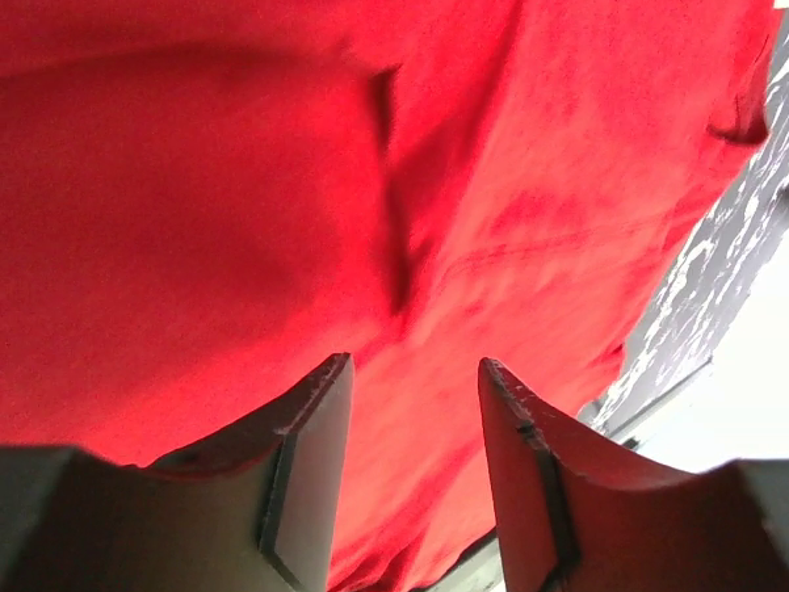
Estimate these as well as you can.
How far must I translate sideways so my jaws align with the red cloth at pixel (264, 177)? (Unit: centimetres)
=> left by 4 centimetres
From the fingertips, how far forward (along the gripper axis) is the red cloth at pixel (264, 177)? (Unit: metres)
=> ~0.02 metres
